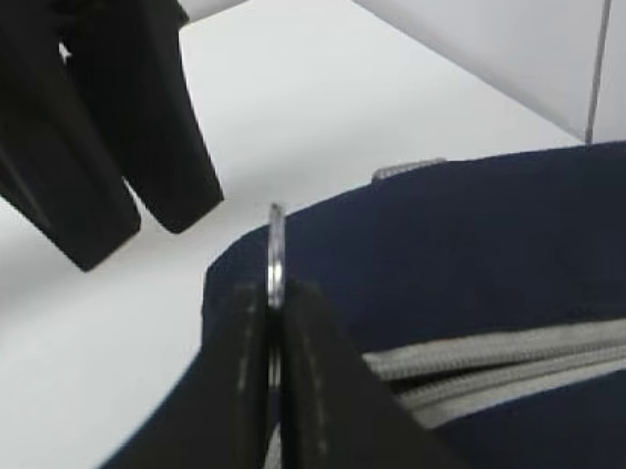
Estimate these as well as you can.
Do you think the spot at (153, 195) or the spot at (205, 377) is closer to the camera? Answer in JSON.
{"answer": "spot at (205, 377)"}
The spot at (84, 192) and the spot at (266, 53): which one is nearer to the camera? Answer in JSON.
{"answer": "spot at (84, 192)"}
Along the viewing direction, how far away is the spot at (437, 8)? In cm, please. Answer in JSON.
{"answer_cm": 67.0}
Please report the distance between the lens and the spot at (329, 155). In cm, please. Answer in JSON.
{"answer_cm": 59.2}
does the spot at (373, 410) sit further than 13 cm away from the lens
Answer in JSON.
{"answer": false}
